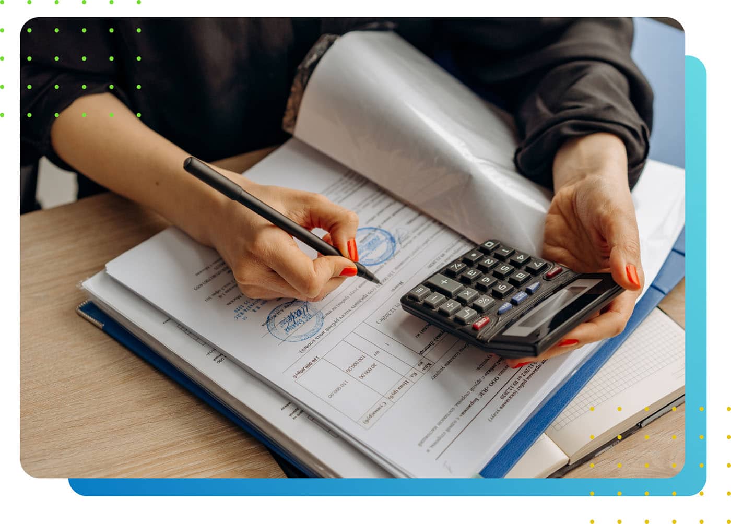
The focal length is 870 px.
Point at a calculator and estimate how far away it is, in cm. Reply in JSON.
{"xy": [509, 299], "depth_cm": 50.2}
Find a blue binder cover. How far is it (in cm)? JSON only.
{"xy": [509, 448], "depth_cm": 47.9}
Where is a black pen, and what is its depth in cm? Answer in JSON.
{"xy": [264, 210], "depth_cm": 51.3}
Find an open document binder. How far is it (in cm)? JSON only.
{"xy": [361, 313], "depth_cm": 52.2}
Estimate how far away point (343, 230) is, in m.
0.536
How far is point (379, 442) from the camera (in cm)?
46.2
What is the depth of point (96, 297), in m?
0.543
